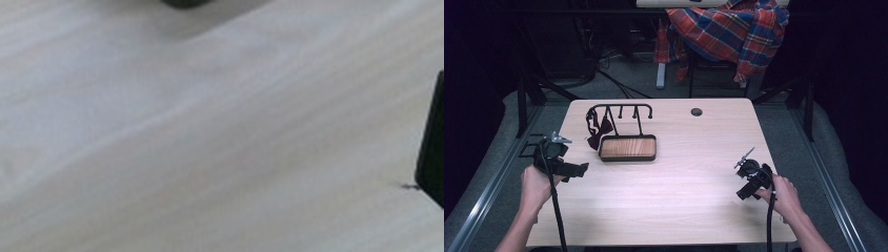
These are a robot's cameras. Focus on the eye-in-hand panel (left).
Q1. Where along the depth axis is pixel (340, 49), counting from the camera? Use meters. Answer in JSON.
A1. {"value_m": 0.253}

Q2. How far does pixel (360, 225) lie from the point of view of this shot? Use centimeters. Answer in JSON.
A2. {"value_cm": 23.5}

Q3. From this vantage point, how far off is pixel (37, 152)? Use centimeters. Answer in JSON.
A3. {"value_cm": 23.4}

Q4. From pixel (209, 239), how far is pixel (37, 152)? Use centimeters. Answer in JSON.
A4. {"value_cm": 9.1}

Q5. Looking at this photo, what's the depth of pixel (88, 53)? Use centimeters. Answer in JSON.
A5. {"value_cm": 24.6}

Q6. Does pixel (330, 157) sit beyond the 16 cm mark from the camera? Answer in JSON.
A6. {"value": true}

